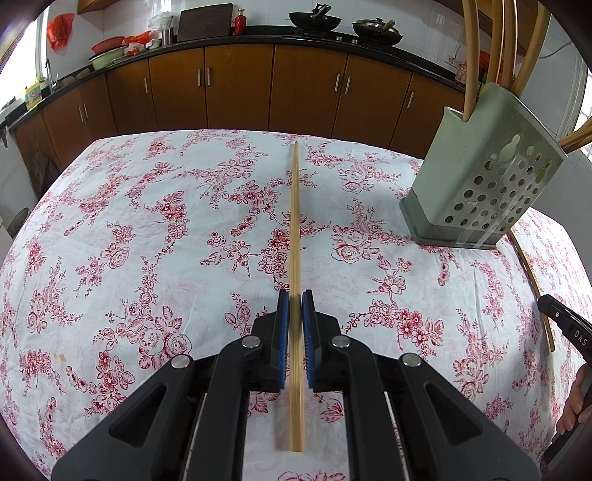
please estimate depth for the green perforated holder seen at (477, 185)
A. 0.120m B. 0.504m C. 0.246m D. 1.033m
A. 0.120m
What distance separates the bench seen at (148, 222) from the camera?
A. 0.247m B. 0.151m
B. 0.151m
How far are the green perforated holder seen at (477, 185) and the bench seen at (148, 222) from each other?
A. 0.247m B. 0.116m C. 0.169m
A. 0.247m
Give the 3D distance separating the spot at (133, 114) and the spot at (199, 82).
A. 0.262m B. 0.536m
B. 0.536m
Find which of the spot at (216, 175) and the spot at (454, 170) lies farther from the camera.
A. the spot at (216, 175) B. the spot at (454, 170)
A. the spot at (216, 175)
Give me the depth of the spot at (340, 217).
A. 0.124m B. 0.177m C. 0.251m
B. 0.177m
Estimate the camera's range to the spot at (133, 114).
A. 1.035m B. 0.474m
A. 1.035m
What depth would a depth sensor at the camera report for the spot at (227, 51)?
A. 1.237m B. 0.557m C. 0.830m
C. 0.830m
